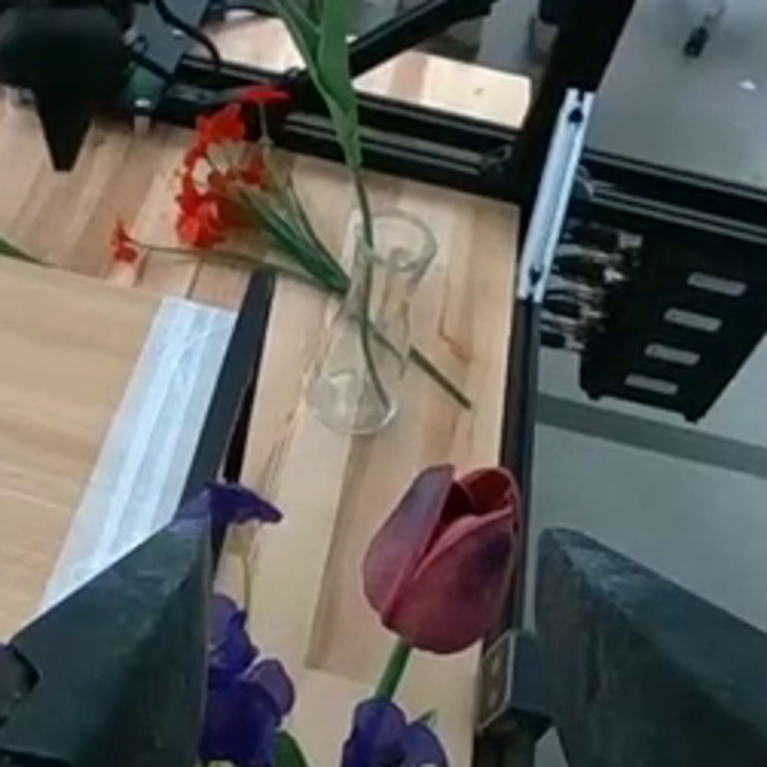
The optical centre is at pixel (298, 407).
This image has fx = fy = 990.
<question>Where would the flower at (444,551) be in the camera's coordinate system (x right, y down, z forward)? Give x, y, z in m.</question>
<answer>(0.034, 0.034, 0.226)</answer>
